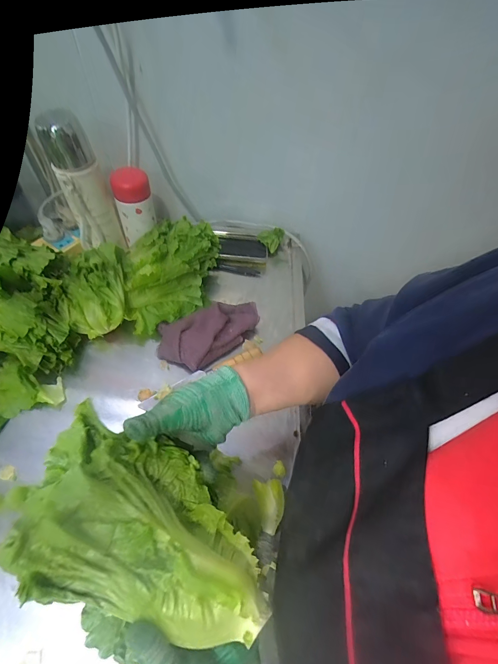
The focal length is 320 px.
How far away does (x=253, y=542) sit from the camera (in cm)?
38.3

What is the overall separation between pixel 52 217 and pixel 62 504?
0.684m

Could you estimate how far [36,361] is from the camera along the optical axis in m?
0.461

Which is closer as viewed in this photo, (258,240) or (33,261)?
(33,261)

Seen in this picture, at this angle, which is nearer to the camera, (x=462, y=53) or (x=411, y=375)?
(x=411, y=375)

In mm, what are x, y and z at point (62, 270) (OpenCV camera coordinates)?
(-324, -107, 548)

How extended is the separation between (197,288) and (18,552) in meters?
0.457

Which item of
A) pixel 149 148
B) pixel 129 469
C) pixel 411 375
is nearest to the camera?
pixel 411 375

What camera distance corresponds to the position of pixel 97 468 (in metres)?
0.238

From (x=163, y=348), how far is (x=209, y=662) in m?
0.397

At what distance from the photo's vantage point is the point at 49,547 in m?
0.195

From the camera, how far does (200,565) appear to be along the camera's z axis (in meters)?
0.211

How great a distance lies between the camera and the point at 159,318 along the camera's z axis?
0.548 metres

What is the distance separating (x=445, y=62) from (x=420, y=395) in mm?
277

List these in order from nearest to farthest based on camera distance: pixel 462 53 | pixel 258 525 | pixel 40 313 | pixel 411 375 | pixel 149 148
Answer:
pixel 411 375 < pixel 462 53 < pixel 258 525 < pixel 40 313 < pixel 149 148

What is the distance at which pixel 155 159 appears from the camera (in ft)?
1.972

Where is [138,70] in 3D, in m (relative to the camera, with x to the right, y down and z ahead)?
(-0.174, -0.412, 0.515)

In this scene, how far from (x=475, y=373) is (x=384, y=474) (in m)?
0.085

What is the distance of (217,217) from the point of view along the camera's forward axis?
735 mm

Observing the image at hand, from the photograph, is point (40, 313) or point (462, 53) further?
point (40, 313)

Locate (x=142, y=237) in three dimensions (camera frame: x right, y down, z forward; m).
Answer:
(-0.209, -0.185, 0.626)

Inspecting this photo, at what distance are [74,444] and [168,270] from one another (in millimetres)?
381

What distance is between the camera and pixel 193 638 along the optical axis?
0.204 metres
